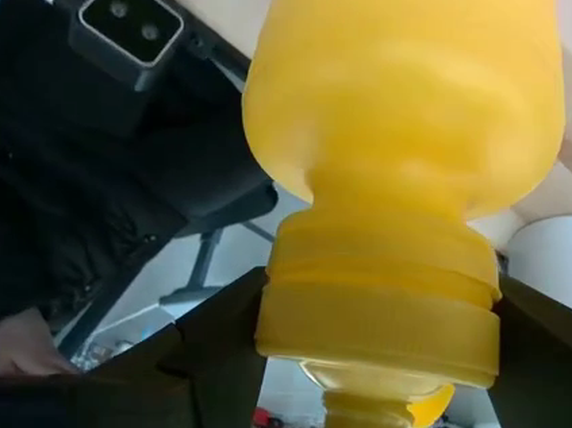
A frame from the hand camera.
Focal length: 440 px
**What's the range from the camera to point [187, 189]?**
~758 millimetres.

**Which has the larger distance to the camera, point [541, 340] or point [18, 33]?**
Point [18, 33].

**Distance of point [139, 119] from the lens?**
~735 millimetres.

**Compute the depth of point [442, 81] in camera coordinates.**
~80 millimetres.

